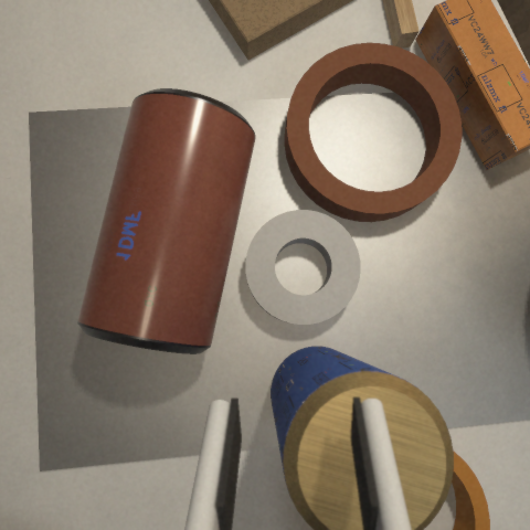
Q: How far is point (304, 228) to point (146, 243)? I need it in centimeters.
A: 9.1
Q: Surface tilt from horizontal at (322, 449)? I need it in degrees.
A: 0
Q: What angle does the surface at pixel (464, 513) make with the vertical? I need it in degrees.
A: 0
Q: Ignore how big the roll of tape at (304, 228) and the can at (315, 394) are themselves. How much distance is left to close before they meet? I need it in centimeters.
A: 1.3
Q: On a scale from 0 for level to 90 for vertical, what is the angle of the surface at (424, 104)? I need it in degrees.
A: 90
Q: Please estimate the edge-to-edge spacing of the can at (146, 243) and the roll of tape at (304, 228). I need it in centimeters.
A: 1.0
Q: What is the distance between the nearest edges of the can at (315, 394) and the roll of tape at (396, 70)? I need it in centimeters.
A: 7.7
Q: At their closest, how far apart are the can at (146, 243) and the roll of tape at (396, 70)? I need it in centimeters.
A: 1.9
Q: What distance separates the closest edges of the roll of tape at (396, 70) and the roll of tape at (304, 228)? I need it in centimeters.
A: 0.7
